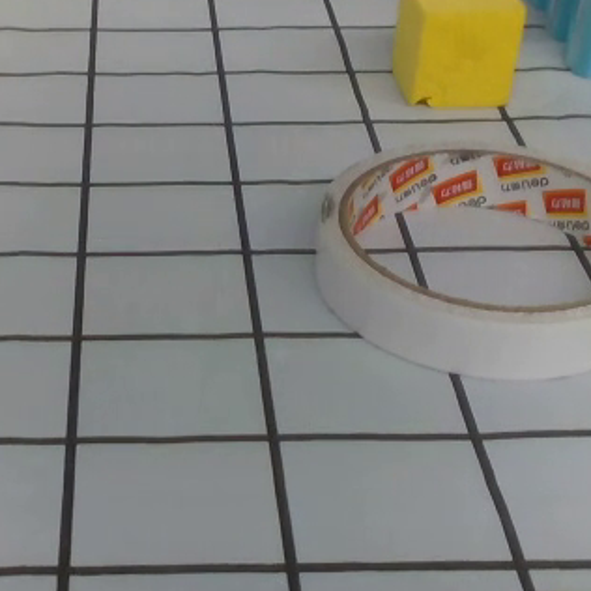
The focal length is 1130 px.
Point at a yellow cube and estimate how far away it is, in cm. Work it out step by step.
Position in the image: (461, 21)
Opposite edges: (395, 39), (520, 39)
Span in pixels = 520 − 395 = 125 px
Actual span ≈ 4.7 cm
Distance = focal length × actual span / span in pixels = 1130 × 4.7 / 125 = 42.5 cm
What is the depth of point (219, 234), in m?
0.359
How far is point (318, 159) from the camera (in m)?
0.398
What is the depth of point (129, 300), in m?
0.331
